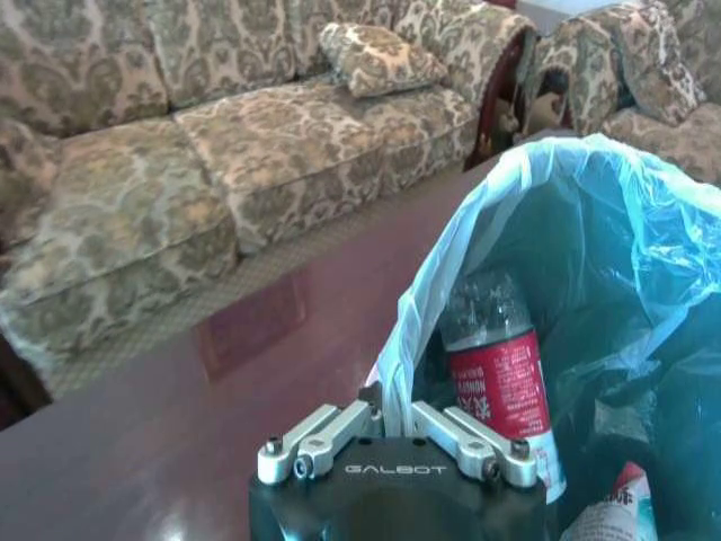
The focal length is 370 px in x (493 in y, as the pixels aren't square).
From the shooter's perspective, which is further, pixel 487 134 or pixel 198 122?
pixel 487 134

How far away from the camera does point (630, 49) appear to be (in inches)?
56.84

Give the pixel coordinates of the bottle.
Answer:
(501, 366)

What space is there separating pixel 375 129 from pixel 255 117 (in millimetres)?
429

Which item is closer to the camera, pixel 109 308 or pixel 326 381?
pixel 326 381

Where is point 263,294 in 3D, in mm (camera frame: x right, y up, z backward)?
(-197, -32, -713)

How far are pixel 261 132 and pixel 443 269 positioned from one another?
1.129 meters

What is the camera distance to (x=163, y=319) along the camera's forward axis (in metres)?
0.994

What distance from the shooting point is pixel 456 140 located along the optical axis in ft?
4.824

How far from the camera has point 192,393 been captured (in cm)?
57.3

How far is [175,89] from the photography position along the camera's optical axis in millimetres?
1335

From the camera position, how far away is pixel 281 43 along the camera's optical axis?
1.515 m

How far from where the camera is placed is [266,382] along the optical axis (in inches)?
23.22

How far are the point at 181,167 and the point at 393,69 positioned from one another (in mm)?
822

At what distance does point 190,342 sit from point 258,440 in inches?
8.14

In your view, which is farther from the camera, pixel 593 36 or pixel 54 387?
pixel 593 36

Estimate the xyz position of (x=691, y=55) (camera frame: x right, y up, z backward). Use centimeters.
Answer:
(148.3, 73.5, -165.2)

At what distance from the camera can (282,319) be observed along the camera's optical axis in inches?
26.64
